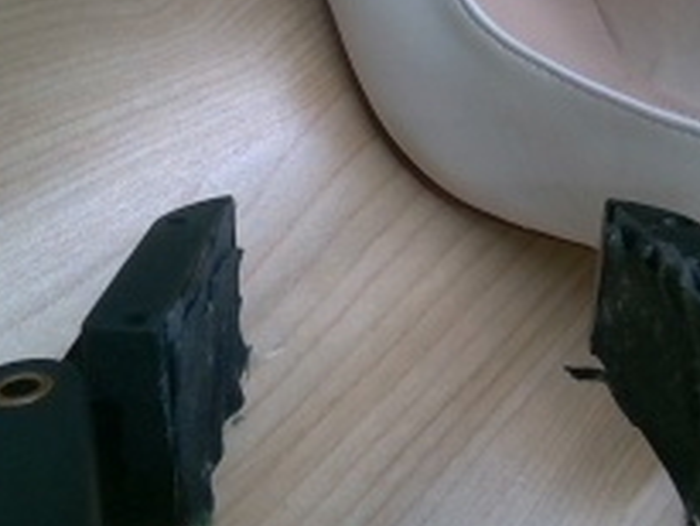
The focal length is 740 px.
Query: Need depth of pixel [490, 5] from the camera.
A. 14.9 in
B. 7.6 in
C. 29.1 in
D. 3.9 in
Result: B
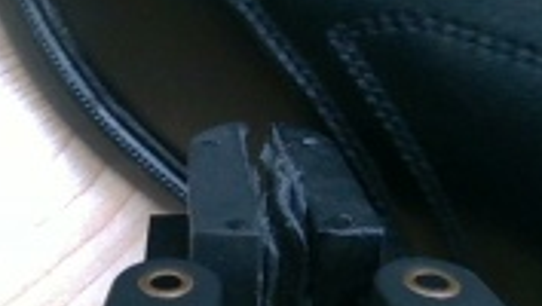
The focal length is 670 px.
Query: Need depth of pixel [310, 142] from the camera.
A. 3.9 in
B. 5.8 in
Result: A
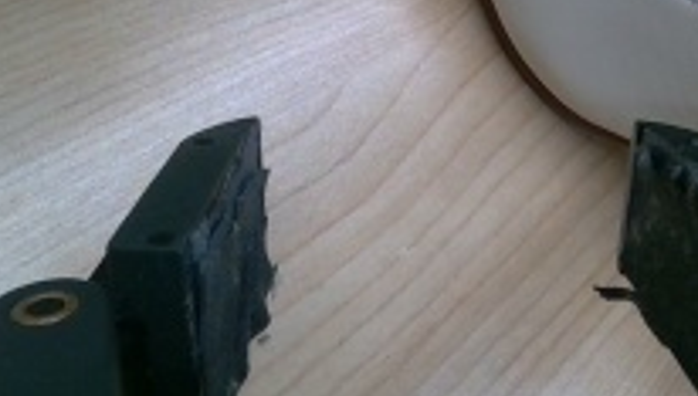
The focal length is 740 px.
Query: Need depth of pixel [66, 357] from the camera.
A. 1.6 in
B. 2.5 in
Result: B
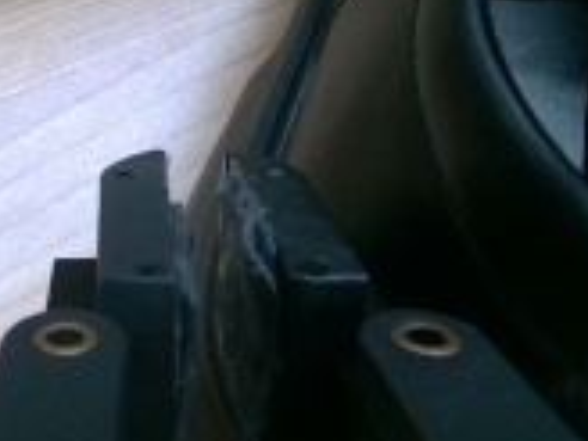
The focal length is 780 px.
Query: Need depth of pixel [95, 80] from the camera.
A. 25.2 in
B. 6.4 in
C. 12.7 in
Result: B
